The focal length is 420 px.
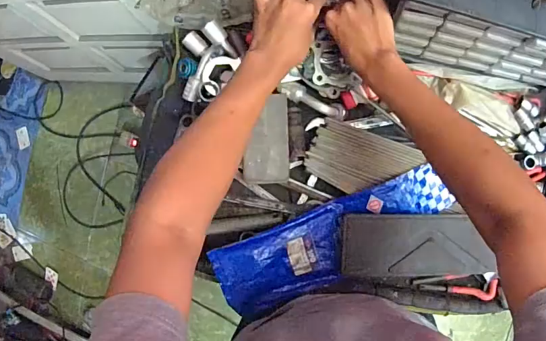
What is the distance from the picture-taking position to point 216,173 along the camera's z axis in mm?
412

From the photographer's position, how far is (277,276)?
0.582m

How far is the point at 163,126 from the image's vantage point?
2.089ft

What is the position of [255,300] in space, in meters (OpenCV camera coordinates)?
(-0.026, 0.188, 0.581)

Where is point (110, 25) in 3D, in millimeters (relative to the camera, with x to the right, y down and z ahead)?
(-391, -333, 894)

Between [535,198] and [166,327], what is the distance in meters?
0.320

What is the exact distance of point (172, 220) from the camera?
0.357m

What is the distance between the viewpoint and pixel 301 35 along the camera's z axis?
495mm

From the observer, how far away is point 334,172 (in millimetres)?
594

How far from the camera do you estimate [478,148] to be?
36.9 cm

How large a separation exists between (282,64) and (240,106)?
0.086 metres

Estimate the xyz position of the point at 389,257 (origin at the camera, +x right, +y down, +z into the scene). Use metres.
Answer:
(0.162, 0.127, 0.567)

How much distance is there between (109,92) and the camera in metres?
1.481

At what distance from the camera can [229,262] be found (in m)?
0.569
